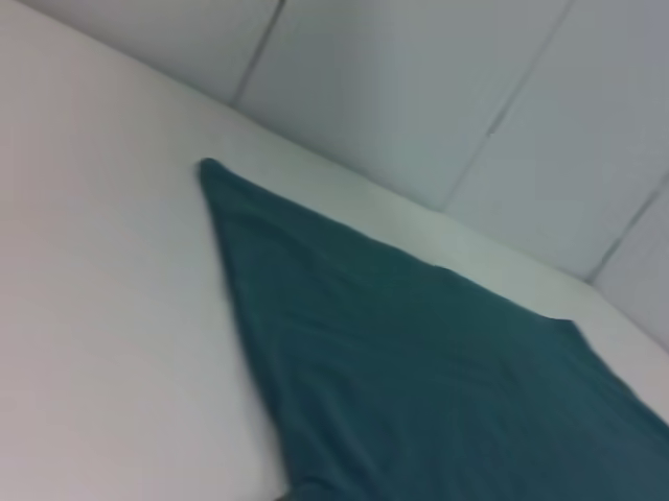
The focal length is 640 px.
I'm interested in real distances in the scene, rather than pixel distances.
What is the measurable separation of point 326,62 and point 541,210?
50.0 cm

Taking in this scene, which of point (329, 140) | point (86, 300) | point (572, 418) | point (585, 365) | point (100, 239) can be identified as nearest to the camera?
point (86, 300)

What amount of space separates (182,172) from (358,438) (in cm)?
33.8

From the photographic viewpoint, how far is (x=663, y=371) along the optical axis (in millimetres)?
961

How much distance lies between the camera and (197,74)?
932mm

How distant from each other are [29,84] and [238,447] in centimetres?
44.5

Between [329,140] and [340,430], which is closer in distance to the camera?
[340,430]

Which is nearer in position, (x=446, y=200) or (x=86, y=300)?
(x=86, y=300)

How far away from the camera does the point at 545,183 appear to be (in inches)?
45.72

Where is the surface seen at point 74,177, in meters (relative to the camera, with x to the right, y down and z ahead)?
(-0.184, -0.056, 0.466)

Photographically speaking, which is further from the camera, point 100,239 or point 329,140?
point 329,140

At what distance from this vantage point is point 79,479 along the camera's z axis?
243 millimetres

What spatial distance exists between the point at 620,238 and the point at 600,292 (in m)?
0.114

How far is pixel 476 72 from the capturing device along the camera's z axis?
3.382 ft

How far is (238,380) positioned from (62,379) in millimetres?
98

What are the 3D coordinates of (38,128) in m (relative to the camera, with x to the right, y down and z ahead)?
(-0.230, -0.100, 0.510)

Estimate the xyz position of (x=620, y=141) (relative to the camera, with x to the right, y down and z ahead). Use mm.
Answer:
(528, -206, 1162)

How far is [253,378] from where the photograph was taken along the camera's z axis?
0.361m

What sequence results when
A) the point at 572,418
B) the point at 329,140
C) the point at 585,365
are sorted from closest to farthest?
the point at 572,418 → the point at 585,365 → the point at 329,140

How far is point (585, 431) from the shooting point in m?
0.556

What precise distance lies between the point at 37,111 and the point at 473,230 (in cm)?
79.6

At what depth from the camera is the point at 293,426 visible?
337 millimetres

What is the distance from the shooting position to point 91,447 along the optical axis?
0.259m
